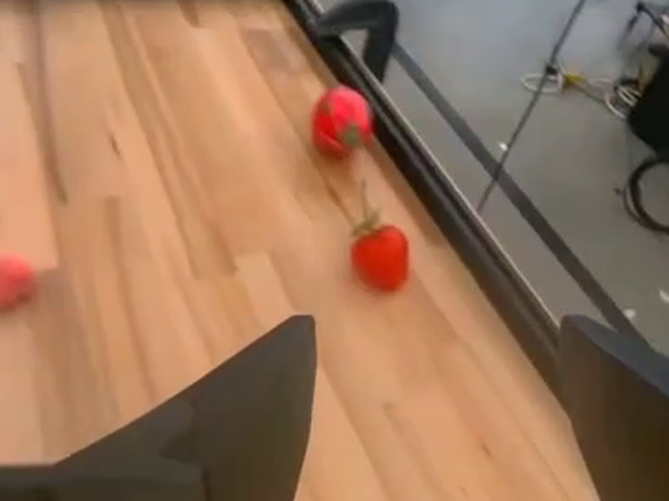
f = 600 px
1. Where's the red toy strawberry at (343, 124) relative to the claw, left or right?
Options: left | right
left
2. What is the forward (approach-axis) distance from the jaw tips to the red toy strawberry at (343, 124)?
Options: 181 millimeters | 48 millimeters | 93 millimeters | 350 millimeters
350 millimeters
